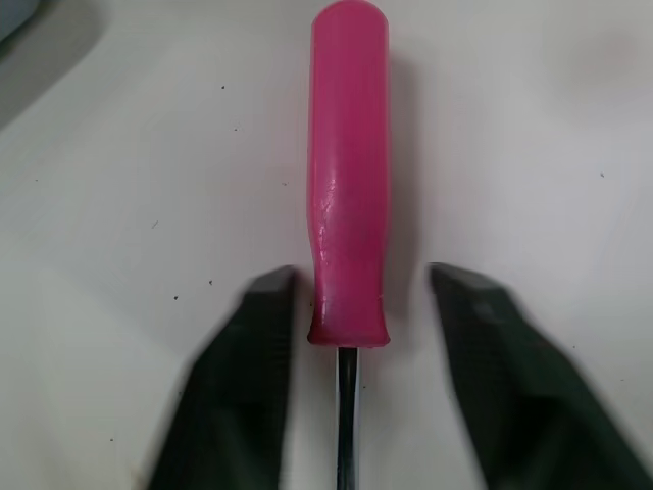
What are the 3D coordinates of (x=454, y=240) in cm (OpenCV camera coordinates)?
(3.3, -0.2, 10.3)

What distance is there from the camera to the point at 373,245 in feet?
0.289

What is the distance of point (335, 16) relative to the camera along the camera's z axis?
92 mm

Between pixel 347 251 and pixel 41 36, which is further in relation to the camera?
pixel 41 36

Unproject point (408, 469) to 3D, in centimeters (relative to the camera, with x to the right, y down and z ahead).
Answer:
(1.9, 5.0, 8.9)

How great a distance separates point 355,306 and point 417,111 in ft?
0.191

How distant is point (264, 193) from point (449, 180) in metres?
0.050

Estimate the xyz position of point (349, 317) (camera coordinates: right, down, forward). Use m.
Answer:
(0.005, 0.015, 0.086)

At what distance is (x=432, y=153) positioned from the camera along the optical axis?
108 mm

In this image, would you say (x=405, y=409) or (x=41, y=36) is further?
(x=41, y=36)

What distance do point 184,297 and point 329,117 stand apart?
58 mm

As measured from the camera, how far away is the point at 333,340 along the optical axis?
3.39 inches

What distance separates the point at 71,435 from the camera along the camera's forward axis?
3.86 inches

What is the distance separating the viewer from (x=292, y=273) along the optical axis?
9.2 cm

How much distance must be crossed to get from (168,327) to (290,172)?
52mm

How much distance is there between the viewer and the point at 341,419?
90 millimetres

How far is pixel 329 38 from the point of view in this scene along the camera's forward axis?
3.63 inches

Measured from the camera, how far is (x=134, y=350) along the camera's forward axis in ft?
0.334

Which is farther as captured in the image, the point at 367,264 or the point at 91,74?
the point at 91,74
